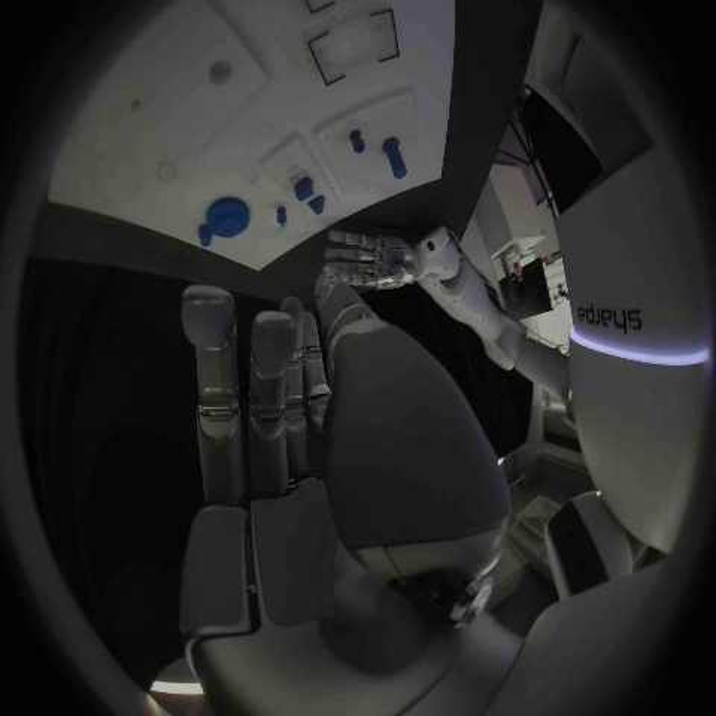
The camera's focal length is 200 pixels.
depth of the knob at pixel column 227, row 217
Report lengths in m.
0.209 m.
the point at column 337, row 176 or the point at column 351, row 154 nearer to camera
The point at column 351, row 154.
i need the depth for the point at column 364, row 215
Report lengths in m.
0.333 m.
